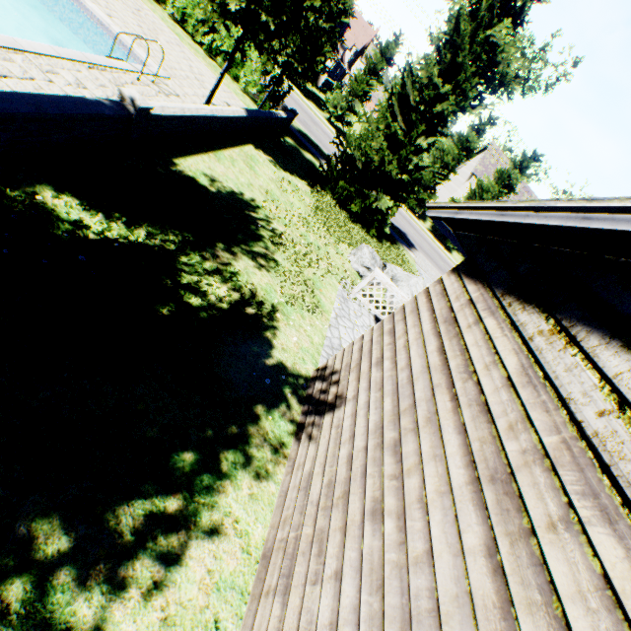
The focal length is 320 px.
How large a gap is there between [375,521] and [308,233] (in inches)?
359

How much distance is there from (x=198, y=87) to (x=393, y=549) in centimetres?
1475

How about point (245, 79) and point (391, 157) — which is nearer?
point (391, 157)

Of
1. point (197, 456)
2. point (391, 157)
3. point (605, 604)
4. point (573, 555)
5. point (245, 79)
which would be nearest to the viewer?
point (605, 604)

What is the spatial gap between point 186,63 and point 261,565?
16166 millimetres

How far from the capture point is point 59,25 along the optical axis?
388 inches

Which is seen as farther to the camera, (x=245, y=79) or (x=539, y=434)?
(x=245, y=79)

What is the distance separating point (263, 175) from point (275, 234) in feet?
11.2

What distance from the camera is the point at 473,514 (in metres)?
2.19

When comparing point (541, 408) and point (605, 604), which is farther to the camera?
point (541, 408)

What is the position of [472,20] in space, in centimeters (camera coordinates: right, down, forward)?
(560, -1052, 1124)

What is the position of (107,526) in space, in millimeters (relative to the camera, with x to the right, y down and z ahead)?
(-1930, 1966, 2934)

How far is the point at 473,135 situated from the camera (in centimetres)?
2941

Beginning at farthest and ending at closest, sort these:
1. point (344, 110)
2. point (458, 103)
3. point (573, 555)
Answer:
point (344, 110)
point (458, 103)
point (573, 555)

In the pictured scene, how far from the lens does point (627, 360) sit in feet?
6.85

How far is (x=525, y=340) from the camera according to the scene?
283 centimetres

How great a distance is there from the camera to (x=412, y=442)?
305 cm

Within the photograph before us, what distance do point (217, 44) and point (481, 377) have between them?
20070 mm

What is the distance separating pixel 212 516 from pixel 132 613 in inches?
39.4

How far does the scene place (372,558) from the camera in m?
2.55

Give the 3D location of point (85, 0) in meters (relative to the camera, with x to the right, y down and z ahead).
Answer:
(-6.83, -9.34, 9.36)

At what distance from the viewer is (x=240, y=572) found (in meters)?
3.44

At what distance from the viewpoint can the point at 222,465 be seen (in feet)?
13.1
